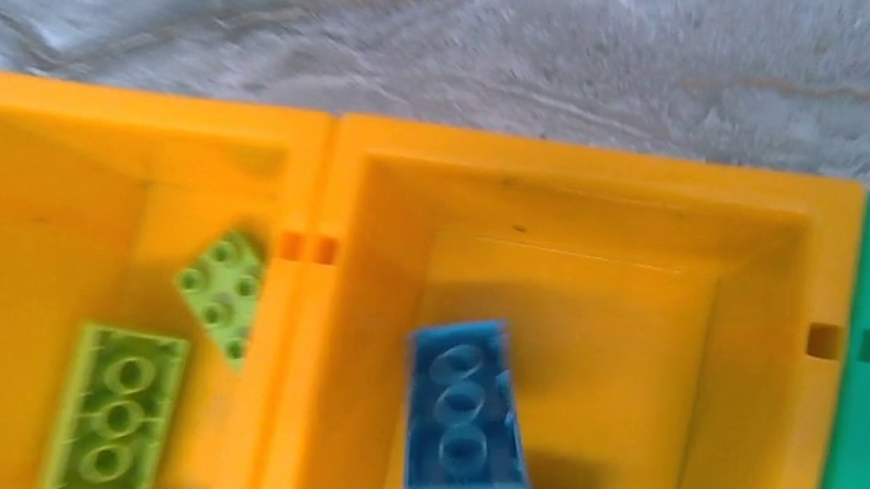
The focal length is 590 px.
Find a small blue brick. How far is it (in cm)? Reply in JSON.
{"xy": [466, 480], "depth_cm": 15.2}
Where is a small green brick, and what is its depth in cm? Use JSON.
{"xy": [125, 377], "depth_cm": 21.1}
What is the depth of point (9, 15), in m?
0.262
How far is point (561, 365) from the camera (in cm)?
20.3
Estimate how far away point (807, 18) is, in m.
0.202
